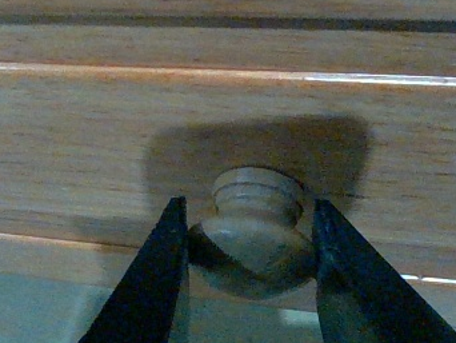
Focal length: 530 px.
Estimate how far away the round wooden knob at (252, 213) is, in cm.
9.3
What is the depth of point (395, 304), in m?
0.072
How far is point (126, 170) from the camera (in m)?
0.110
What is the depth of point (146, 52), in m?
0.084
